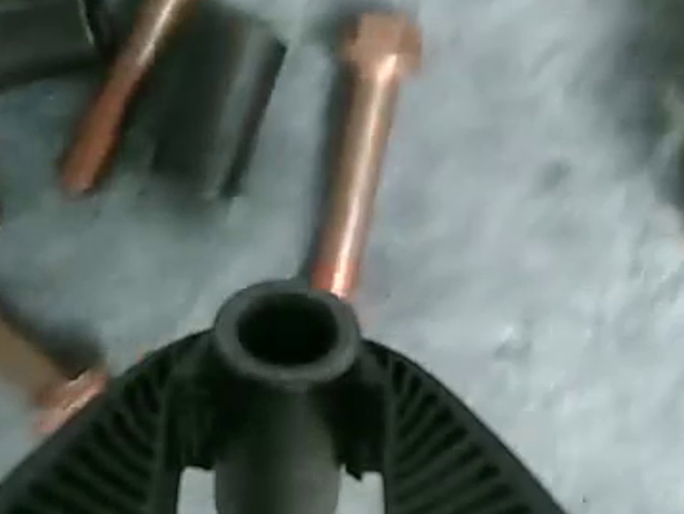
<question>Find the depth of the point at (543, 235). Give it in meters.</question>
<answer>Approximately 0.174 m.</answer>
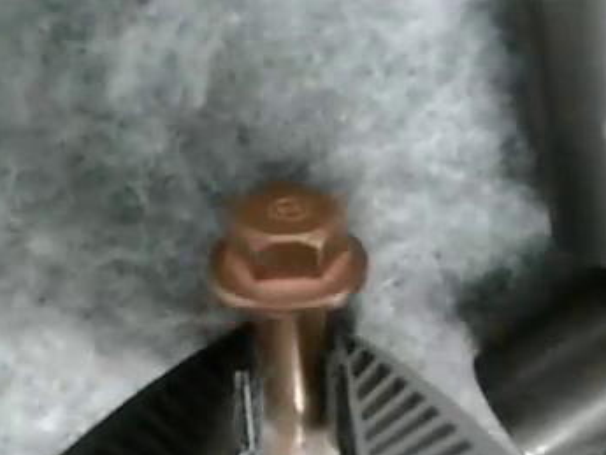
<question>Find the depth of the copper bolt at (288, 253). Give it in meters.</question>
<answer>Approximately 0.100 m.</answer>
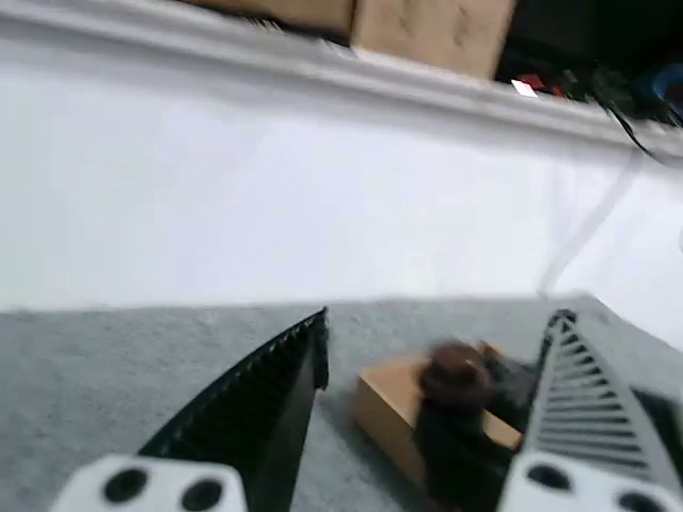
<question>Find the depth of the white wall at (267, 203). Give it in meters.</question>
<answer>Approximately 0.487 m.</answer>
